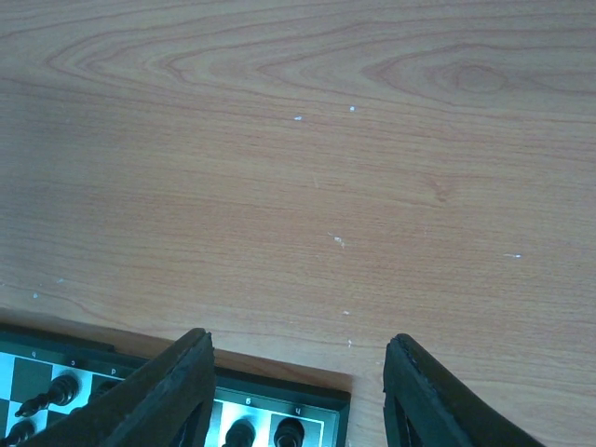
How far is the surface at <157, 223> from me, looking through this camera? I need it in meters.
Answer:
~0.256 m.
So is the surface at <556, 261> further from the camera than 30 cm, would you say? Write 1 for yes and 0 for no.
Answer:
0
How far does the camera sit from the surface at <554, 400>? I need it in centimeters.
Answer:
~21.2 cm.
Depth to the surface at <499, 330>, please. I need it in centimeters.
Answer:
~21.7 cm.
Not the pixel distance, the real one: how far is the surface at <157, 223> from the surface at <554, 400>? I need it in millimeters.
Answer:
~274 mm.
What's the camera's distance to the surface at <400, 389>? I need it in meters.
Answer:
~0.079 m.
